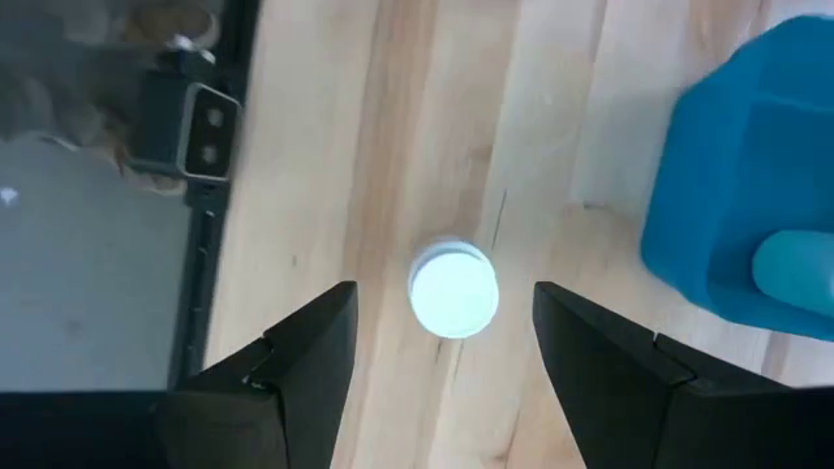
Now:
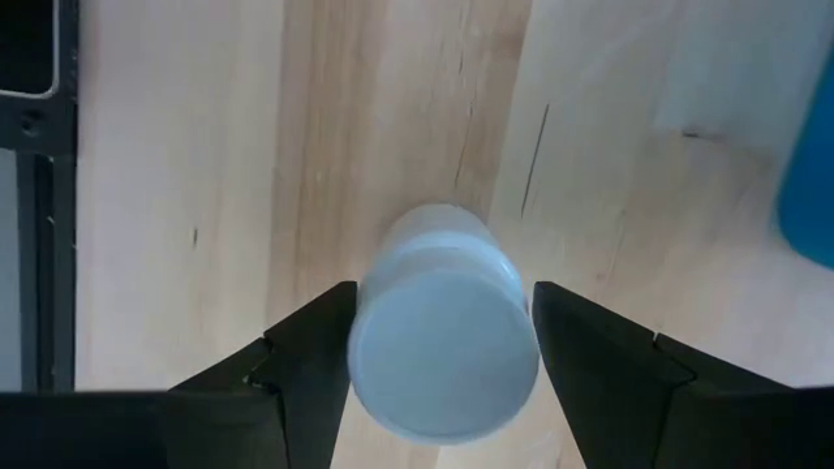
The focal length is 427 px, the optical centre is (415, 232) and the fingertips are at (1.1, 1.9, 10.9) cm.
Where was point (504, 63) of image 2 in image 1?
[481, 165]
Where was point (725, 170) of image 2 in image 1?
[609, 226]
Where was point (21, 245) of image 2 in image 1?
[185, 265]
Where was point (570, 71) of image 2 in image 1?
[519, 169]
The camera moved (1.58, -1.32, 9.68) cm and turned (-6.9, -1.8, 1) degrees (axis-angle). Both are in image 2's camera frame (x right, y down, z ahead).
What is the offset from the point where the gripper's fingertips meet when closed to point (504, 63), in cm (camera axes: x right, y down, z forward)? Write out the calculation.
Match in image 1: (481, 165)
Lens distortion: small
With the camera's turn undone = (481, 165) rotated by (6.9, 1.8, -1) degrees = (495, 109)
Disparity in y = 109 - 63 = 46 px
Pixels from centre = 109 - 232 = -123 px
Depth = (focal length × move down - pixels from centre × move ahead) / disparity = (427 × (-1.32) - (-123) × 9.68) / 46 = (-563.64 - (-1190.64)) / 46 = 627 / 46 = 13.6 cm
Right of the camera = (x - centre x) × depth / focal length = (504 - 415) × 13.6 / 427 = 2.8 cm
Down from the camera = (y - centre y) × depth / focal length = (63 - 232) × 13.6 / 427 = -5.4 cm
Offset = (right, down, depth) - fingertips = (2.8, -5.4, 13.6) - (1.1, 1.9, 10.9) = (1.7, -7.3, 2.7) cm
Would the fingertips close on that exact spot? no
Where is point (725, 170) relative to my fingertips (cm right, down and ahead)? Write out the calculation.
Match in image 1: (609, 226)
Lens distortion: small
With the camera's turn undone = (609, 226) rotated by (6.9, 1.8, -1) degrees = (627, 170)
Disparity in x = 627 - 725 = -98 px
Pixels from centre = 627 - 415 = 212 px
Depth = (focal length × move right - pixels from centre × move ahead) / disparity = (427 × 1.58 - 212 × 9.68) / (-98) = (674.66 - 2052.16) / (-98) = -1377.5 / (-98) = 14.1 cm
Right of the camera ≈ 10.4 cm
Down from the camera ≈ -2.1 cm
Offset = (right, down, depth) - fingertips = (10.4, -2.1, 14.1) - (1.1, 1.9, 10.9) = (9.3, -4.0, 3.2) cm
Would the fingertips close on that exact spot? no
